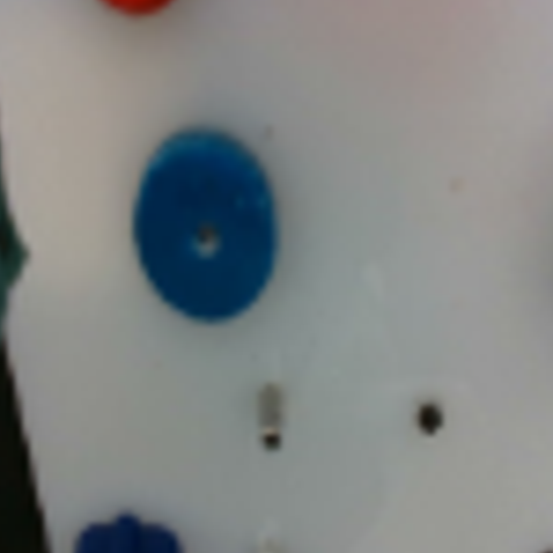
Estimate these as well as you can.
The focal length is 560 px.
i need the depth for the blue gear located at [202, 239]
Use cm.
About 30.0 cm.
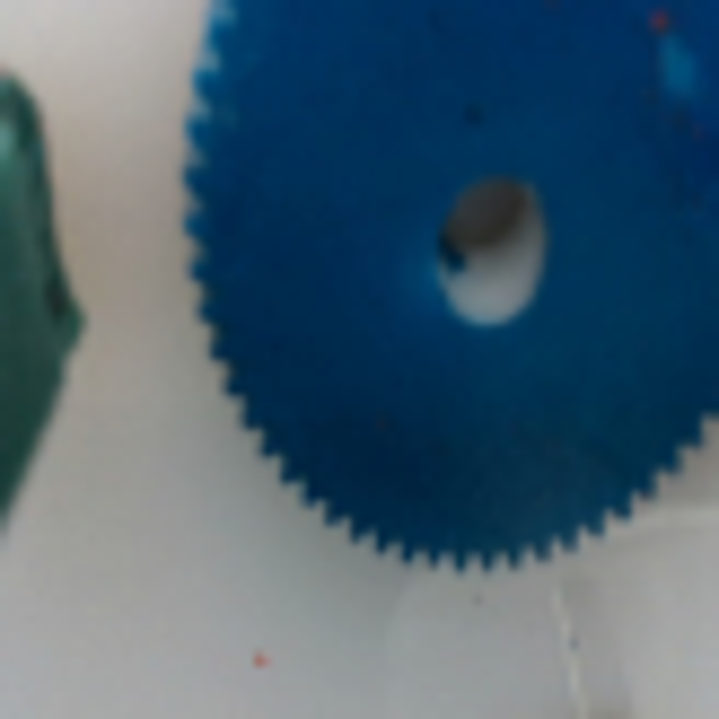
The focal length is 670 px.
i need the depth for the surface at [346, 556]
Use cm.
About 28.4 cm.
